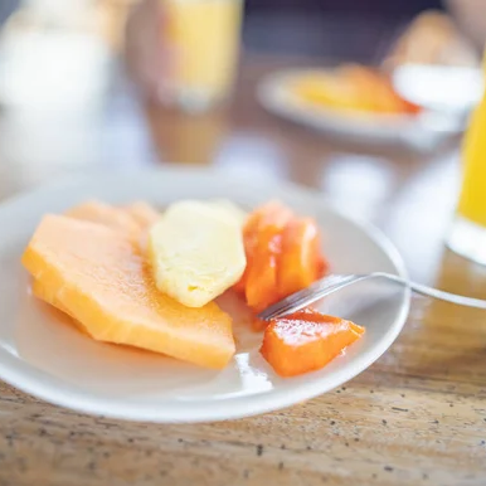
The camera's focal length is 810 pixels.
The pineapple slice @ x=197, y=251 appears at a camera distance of 0.393 m.
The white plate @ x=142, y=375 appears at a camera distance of 0.340 m.
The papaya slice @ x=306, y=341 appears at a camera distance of 0.350 m.
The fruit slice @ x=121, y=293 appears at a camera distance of 0.366 m.
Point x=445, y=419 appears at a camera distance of 0.354 m.
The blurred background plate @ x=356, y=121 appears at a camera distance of 0.683 m.
